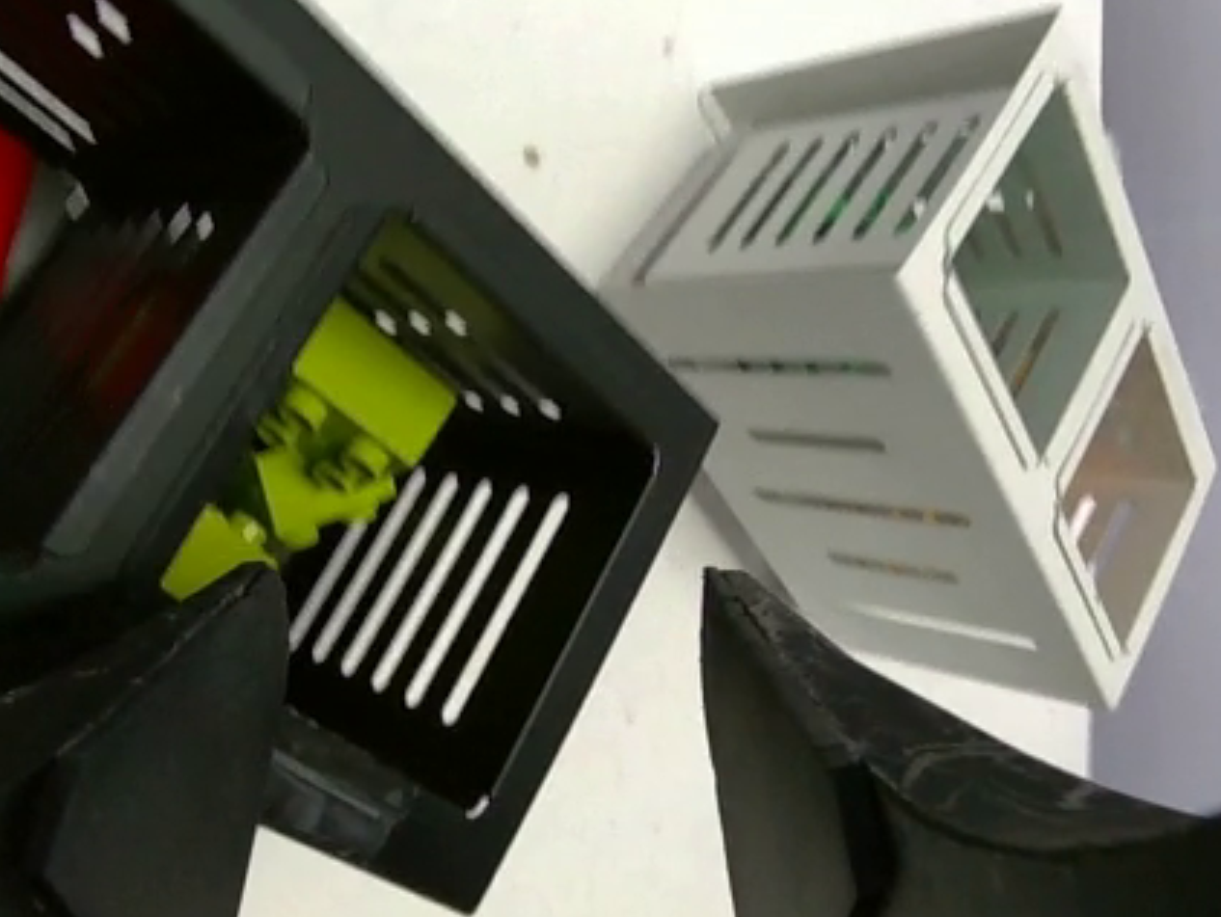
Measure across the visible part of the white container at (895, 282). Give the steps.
True span ≈ 21.6 cm
Edges: (809, 68), (1012, 684)
Apparent span = √((1012 − 809)² + (684 − 68)²) = 649 px
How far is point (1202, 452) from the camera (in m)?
0.389
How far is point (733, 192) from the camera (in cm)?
35.8
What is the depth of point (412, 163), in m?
0.179
